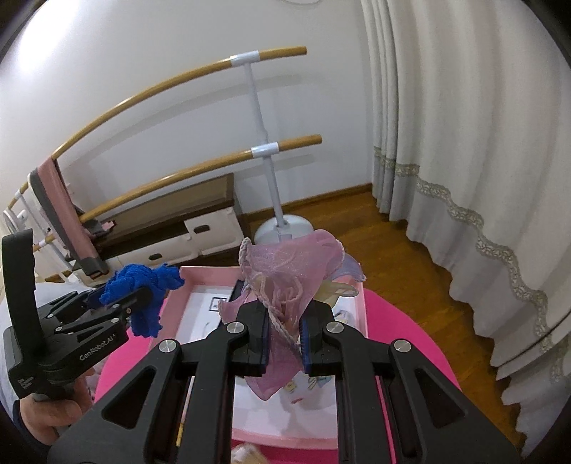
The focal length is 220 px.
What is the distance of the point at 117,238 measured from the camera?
3.705 feet

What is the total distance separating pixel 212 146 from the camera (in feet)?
4.092

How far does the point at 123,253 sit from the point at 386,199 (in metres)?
1.817

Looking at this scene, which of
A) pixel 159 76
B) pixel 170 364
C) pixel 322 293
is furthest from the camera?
pixel 159 76

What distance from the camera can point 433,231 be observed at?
3.429 ft

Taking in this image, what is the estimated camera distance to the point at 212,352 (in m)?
0.063

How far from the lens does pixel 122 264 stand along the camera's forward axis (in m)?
1.239

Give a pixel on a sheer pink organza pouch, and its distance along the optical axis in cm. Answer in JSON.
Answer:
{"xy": [289, 275], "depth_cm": 10.2}

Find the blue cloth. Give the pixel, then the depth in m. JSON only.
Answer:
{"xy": [139, 278], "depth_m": 0.186}

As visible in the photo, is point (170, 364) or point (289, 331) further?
point (289, 331)

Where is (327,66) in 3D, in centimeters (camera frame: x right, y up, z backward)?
(26.9, 100.2, -106.0)

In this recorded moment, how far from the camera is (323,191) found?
1678 mm

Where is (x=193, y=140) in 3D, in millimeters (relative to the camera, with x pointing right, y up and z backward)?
(-545, 546, -1191)

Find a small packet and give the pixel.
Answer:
(246,453)

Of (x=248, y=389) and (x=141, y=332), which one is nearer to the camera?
(x=141, y=332)

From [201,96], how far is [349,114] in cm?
94.8

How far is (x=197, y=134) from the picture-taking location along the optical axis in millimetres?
1176

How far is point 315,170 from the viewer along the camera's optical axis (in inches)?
60.57

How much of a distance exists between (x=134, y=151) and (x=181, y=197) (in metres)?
0.464

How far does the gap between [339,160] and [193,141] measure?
1.015m
